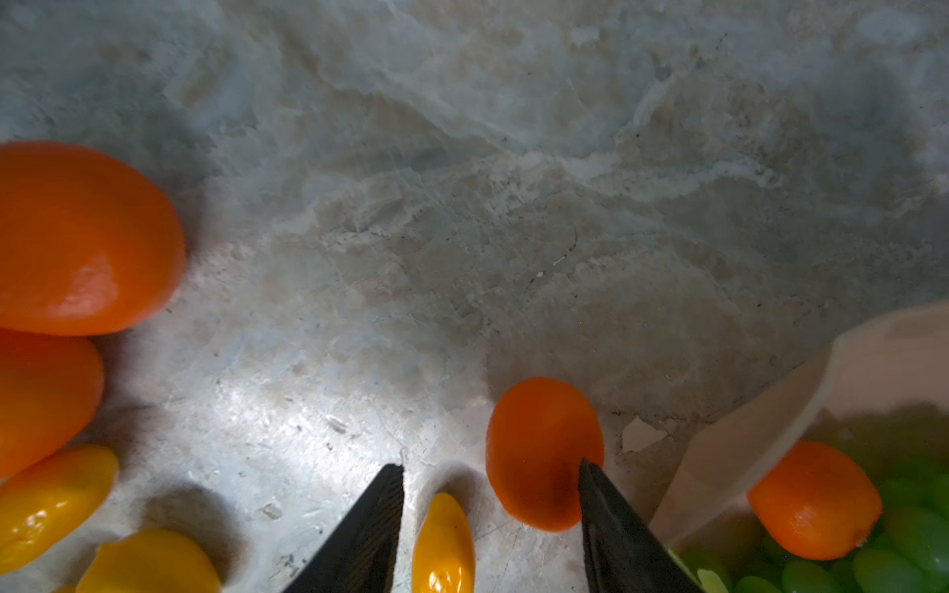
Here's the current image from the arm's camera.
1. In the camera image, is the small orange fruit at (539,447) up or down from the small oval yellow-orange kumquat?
up
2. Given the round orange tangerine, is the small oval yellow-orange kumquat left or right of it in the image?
left
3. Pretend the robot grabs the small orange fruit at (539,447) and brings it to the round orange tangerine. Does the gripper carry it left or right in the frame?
right
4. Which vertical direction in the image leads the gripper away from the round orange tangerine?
up
